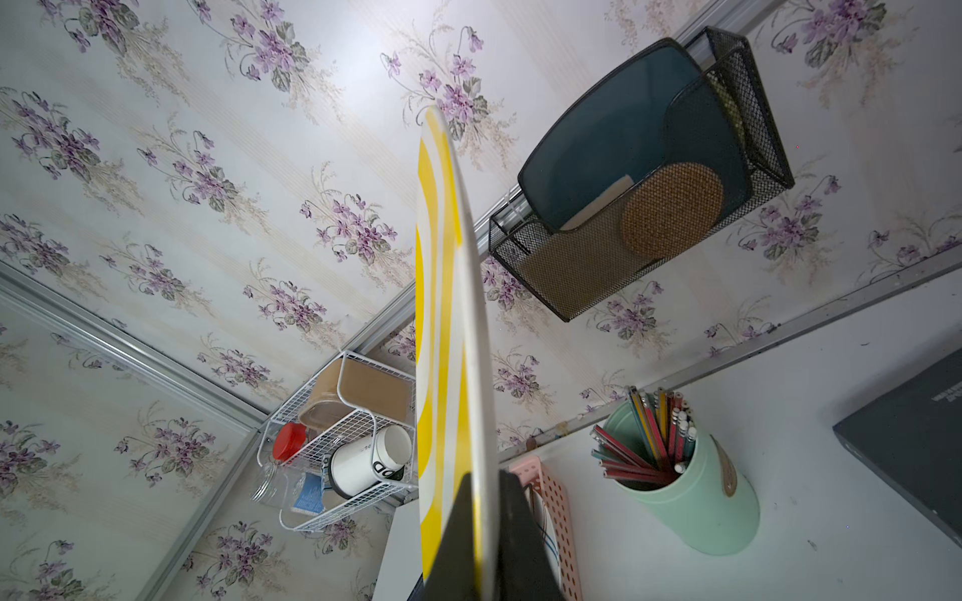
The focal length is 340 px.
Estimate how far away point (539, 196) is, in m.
0.365
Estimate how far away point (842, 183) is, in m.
0.407
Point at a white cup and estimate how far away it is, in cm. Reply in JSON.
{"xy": [352, 466], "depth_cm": 53.4}
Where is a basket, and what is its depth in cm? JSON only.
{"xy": [576, 264], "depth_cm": 39.5}
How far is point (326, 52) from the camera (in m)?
0.386
